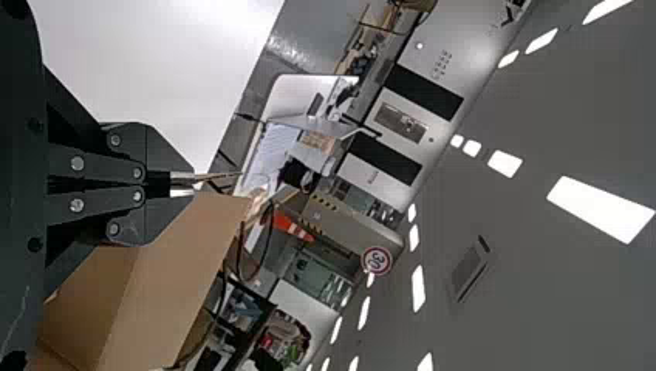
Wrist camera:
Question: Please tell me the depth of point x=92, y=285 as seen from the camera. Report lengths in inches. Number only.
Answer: 13.1

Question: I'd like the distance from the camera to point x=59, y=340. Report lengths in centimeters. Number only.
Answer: 34.5

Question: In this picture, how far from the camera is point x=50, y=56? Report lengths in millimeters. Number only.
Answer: 248

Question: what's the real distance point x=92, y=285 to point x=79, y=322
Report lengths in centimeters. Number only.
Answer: 4.4

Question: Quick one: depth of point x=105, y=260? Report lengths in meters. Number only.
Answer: 0.328

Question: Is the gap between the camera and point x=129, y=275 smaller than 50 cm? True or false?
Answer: True.

